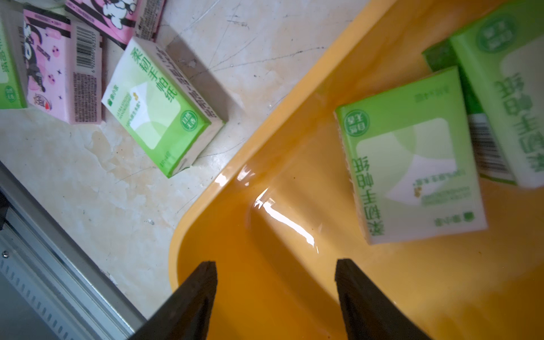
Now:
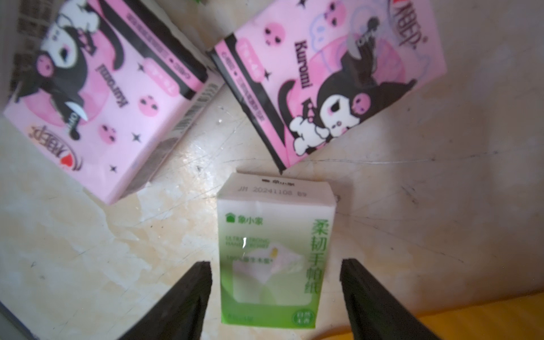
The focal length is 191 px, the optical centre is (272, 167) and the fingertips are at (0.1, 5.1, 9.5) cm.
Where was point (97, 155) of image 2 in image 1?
[53, 94]
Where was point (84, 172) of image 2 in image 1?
[53, 108]
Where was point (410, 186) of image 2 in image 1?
[233, 15]
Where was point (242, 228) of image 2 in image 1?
[116, 101]
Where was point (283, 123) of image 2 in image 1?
[100, 14]
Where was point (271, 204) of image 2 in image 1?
[116, 69]
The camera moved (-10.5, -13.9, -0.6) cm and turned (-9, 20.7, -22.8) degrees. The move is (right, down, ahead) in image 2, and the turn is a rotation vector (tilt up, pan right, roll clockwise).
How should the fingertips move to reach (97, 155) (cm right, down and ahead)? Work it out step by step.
Same point in image 1: (53, 94)
Lens distortion: small
Corrected for the turn = (53, 94) rotated by (9, -20.7, 22.8) degrees = (-196, -230)
Disparity in y = -230 - 155 = -385 px
Pixels from centre = -230 - 167 = -397 px
Depth = (focal length * move down - pixels from centre * move ahead) / disparity = (191 * (-13.9) - (-397) * (-0.6)) / (-385) = (-2654.9 - 238.2) / (-385) = -2893.1 / (-385) = 7.5 cm
Right of the camera = (x - centre x) * depth / focal length = (97 - 272) * 7.5 / 191 = -6.9 cm
Down from the camera = (y - centre y) * depth / focal length = (155 - 167) * 7.5 / 191 = -0.5 cm
From the fingertips = (right, down, depth) - fingertips = (-6.9, -0.5, 7.5) - (0.1, 5.1, 9.5) = (-7.0, -5.6, -2.0) cm
Is that point where the fingertips would close? no
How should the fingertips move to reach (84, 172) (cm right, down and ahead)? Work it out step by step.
Same point in image 1: (53, 108)
Lens distortion: small
Corrected for the turn = (53, 108) rotated by (9, -20.7, 22.8) degrees = (-202, -198)
Disparity in y = -198 - 172 = -370 px
Pixels from centre = -198 - 167 = -365 px
Depth = (focal length * move down - pixels from centre * move ahead) / disparity = (191 * (-13.9) - (-365) * (-0.6)) / (-370) = (-2654.9 - 219) / (-370) = -2873.9 / (-370) = 7.8 cm
Right of the camera = (x - centre x) * depth / focal length = (84 - 272) * 7.8 / 191 = -7.7 cm
Down from the camera = (y - centre y) * depth / focal length = (172 - 167) * 7.8 / 191 = 0.2 cm
From the fingertips = (right, down, depth) - fingertips = (-7.7, 0.2, 7.8) - (0.1, 5.1, 9.5) = (-7.8, -4.9, -1.7) cm
Is that point where the fingertips would close? no
